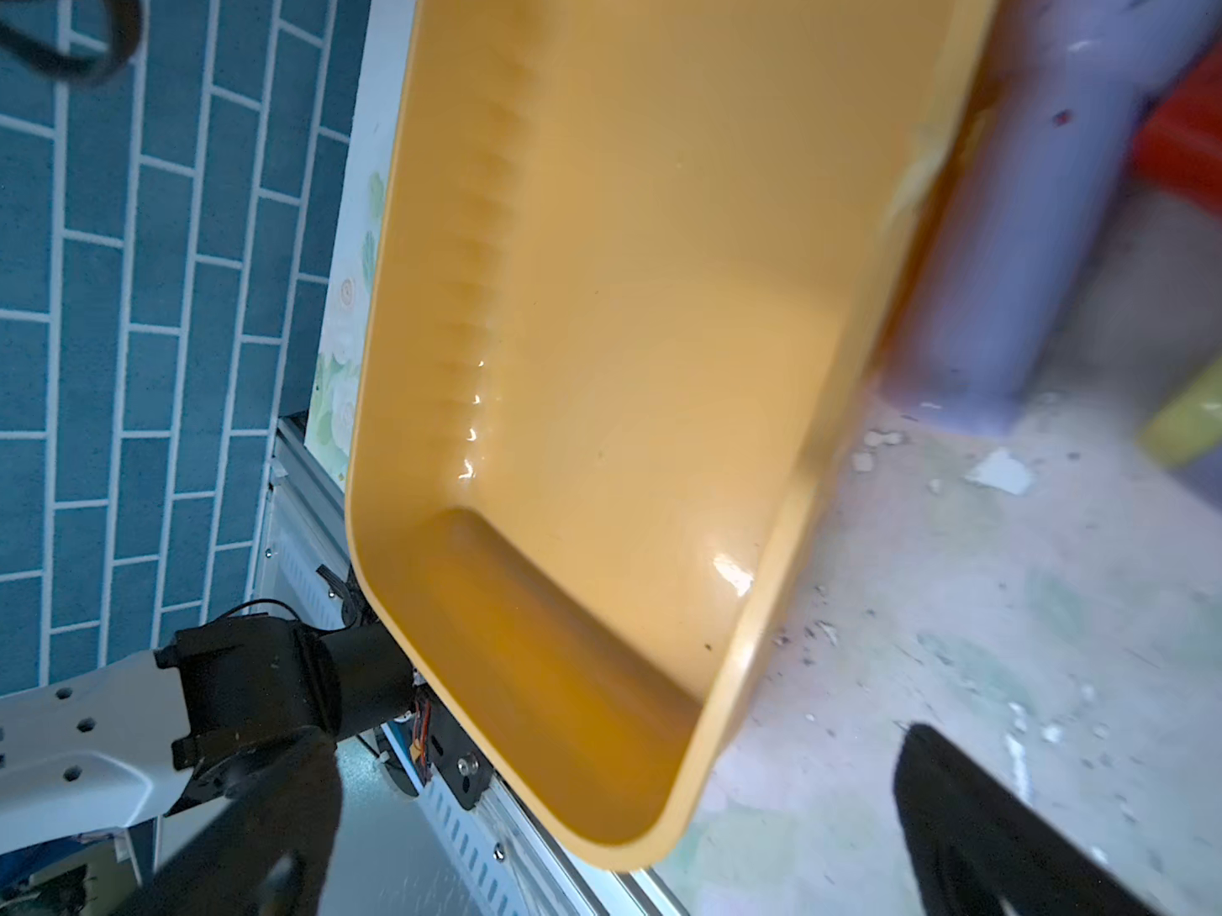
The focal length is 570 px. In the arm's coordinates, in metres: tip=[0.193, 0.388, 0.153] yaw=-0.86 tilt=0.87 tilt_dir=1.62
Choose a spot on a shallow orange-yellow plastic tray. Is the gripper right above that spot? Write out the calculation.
Shallow orange-yellow plastic tray: pixel (687, 84)
Going straight down, the gripper lands at: (886, 593)
Offset right in the picture ≈ -0.079 m
Offset up in the picture ≈ 0.198 m
Picture right, in the arm's axes = (cos(yaw), sin(yaw)) = (cos(-0.86), sin(-0.86)) = (0.652, -0.758)
Picture up, in the arm's axes = (-sin(yaw), cos(yaw)) = (0.758, 0.652)
Move = offset right · picture right + offset up · picture up = -0.079 · (0.652, -0.758) + 0.198 · (0.758, 0.652) = (0.099, 0.189) m
New position = tip + move = (0.193, 0.388) + (0.099, 0.189) = (0.292, 0.577) m
Distance to move = √(0.099² + 0.189²) = 0.213 m
Lined up (within 0.02 m)? 0.213 ≥ 0.02, so no
